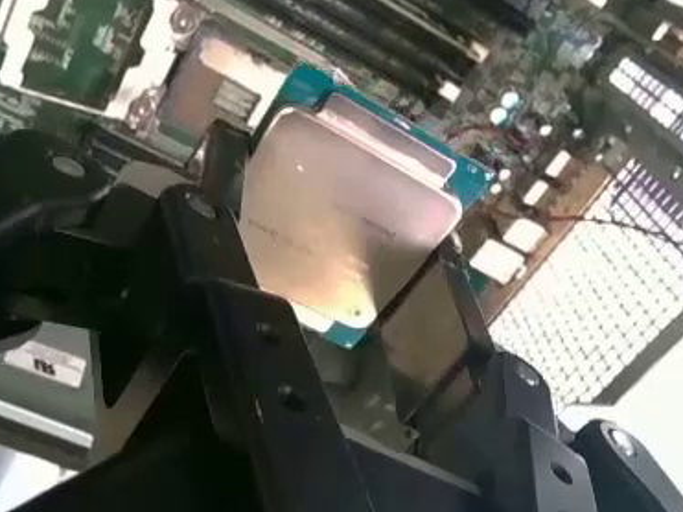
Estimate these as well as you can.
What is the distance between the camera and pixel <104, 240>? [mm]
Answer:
102 millimetres
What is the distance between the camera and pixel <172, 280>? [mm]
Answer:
95 millimetres
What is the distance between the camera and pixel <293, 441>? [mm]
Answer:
73 millimetres
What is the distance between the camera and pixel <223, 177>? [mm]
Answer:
127 millimetres
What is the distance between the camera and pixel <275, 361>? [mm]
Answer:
83 millimetres
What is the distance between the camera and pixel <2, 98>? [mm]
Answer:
334 millimetres
